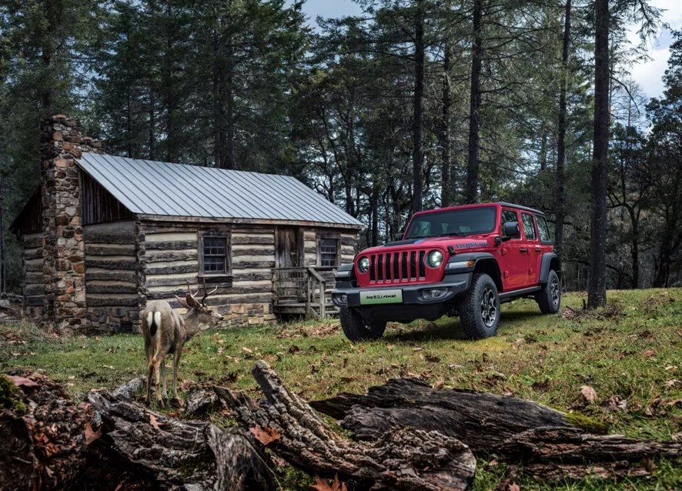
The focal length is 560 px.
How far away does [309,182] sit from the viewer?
122 ft

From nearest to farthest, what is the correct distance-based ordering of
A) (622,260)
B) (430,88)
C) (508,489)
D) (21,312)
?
(508,489) → (21,312) → (430,88) → (622,260)

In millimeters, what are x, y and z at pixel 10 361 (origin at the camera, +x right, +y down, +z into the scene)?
(-6038, 2116, 10242)

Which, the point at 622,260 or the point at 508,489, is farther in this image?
the point at 622,260

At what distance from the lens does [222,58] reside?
2798 centimetres

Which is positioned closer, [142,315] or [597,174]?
[142,315]

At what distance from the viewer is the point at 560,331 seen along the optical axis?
10.0 metres

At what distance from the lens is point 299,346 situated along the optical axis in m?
10.8

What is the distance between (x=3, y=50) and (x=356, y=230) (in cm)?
1860

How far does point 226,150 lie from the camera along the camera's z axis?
29719 mm

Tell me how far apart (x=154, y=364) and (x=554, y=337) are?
21.1 ft

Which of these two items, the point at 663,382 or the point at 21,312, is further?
the point at 21,312

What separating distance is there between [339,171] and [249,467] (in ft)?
106

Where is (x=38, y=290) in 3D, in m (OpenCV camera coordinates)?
(-10.27, 1.53, 19.06)

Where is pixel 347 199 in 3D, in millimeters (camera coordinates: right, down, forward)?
(402, -2815, 34469)

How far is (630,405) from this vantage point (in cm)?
448

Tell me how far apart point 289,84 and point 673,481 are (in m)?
30.3

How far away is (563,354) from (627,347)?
833 millimetres

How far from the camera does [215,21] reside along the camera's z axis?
28.2 m

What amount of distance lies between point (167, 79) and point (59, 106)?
5454 millimetres

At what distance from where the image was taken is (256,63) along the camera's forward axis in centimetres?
2969

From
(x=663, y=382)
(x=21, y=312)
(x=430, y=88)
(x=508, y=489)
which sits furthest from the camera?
(x=430, y=88)

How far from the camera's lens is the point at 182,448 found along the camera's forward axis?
150 inches
